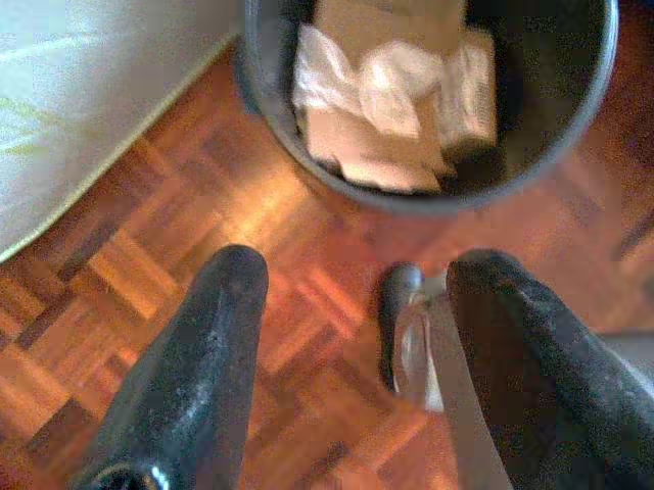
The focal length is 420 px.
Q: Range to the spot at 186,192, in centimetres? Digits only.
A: 63.9
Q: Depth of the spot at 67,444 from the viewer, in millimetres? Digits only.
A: 658
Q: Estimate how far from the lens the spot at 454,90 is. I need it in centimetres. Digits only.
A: 38.6
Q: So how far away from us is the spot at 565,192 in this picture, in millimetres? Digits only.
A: 622
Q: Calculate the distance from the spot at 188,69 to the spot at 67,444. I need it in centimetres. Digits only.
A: 61.1
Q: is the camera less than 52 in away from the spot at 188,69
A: yes
